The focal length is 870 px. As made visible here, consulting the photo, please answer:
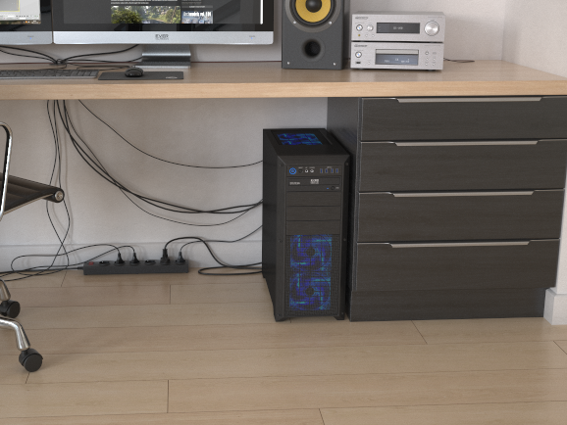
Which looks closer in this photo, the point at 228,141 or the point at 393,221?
the point at 393,221

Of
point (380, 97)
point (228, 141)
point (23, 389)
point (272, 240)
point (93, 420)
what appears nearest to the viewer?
point (93, 420)

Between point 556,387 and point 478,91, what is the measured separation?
84 centimetres

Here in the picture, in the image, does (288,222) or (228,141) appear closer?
(288,222)

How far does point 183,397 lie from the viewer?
2.22 m

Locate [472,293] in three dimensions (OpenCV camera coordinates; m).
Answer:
(0.58, 0.25, 2.74)

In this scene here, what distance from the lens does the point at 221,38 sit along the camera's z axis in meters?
2.79

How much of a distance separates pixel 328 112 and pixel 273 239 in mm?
554

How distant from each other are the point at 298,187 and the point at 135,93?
0.55m

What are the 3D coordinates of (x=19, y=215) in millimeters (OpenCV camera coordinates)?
(-945, 13, 3062)

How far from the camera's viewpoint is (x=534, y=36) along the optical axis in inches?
112

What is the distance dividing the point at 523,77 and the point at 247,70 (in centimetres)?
84

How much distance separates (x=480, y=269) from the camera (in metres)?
2.68

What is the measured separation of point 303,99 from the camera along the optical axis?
121 inches

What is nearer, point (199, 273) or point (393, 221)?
point (393, 221)

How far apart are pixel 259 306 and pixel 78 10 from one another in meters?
1.12

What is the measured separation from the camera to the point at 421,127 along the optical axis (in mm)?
2533

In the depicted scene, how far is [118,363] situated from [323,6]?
126 cm

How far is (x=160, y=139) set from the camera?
10.0ft

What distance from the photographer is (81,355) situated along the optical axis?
244 cm

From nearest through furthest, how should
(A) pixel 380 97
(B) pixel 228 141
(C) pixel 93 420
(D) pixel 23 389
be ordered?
(C) pixel 93 420, (D) pixel 23 389, (A) pixel 380 97, (B) pixel 228 141

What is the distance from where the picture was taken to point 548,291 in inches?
108

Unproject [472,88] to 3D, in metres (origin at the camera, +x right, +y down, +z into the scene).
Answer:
(0.54, -0.36, 2.52)
